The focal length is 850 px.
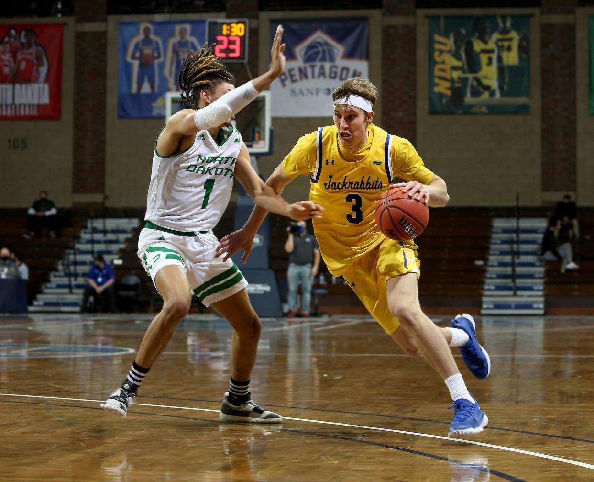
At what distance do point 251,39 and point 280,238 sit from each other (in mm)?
5624

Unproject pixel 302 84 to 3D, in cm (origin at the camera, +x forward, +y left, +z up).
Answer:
(2277, -16, 419)

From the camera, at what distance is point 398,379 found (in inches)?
270

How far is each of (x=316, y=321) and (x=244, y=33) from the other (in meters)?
5.34

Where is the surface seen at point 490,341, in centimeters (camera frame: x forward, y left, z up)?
(1075, -245, -127)

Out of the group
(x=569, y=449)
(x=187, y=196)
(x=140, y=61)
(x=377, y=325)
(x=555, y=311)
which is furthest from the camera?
(x=140, y=61)

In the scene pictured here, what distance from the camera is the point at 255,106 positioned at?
16375 millimetres

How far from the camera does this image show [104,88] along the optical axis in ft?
78.6

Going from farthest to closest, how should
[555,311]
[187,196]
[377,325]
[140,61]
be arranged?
[140,61], [555,311], [377,325], [187,196]

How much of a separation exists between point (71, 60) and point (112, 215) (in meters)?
4.57

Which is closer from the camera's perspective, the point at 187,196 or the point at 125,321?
the point at 187,196

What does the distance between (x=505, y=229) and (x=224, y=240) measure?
59.8 ft

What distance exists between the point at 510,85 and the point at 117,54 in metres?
10.8

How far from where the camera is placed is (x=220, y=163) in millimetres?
4941

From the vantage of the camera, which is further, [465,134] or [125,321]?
[465,134]

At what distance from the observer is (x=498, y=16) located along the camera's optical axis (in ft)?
73.7

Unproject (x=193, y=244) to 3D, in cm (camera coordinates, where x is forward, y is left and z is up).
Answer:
(485, 59, -2)

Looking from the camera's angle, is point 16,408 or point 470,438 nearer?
point 470,438

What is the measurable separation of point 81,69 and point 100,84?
2.32ft

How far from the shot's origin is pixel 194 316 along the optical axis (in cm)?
1784

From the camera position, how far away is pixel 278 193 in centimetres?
502

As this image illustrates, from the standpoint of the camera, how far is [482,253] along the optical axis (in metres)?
21.3

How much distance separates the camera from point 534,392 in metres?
6.00
